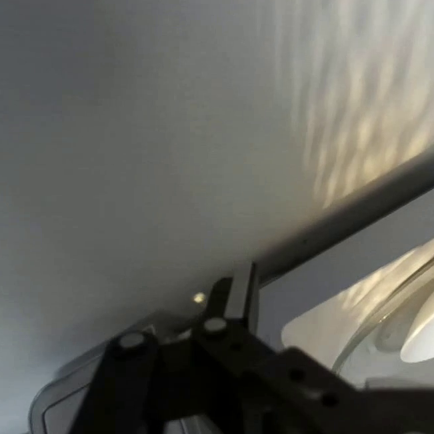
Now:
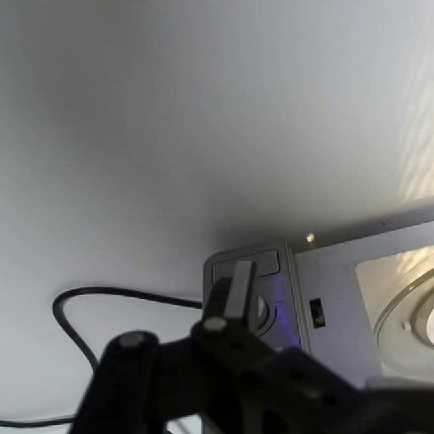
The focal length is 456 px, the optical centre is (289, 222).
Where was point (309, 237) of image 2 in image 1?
[197, 297]
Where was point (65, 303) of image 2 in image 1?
out of view
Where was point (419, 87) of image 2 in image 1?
[301, 26]
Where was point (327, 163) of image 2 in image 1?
[180, 201]
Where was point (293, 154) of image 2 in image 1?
[107, 209]
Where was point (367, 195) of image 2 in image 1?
[267, 218]
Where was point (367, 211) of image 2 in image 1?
[275, 235]
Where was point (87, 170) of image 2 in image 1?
out of view
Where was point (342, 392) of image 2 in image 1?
on the gripper
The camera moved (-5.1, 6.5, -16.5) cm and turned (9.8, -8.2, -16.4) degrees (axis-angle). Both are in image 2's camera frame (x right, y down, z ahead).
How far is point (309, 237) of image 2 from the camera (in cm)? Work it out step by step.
Match in image 1: (197, 297)
Lens distortion: small
Without the rotation = (197, 297) rotated by (-9.8, 8.2, 16.4) degrees = (232, 356)
Disparity in y = 356 − 237 = 119 px
Pixels from centre = 356 − 222 = 134 px
Depth = (focal length × move down − pixels from centre × move ahead) / disparity = (456 × 6.5 − 134 × (-16.5)) / 119 = (2964 − (-2211)) / 119 = 5175 / 119 = 43.5 cm
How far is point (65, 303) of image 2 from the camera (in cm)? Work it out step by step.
Match in image 1: out of view, so can't triangulate
Estimated depth ≈ 46.0 cm
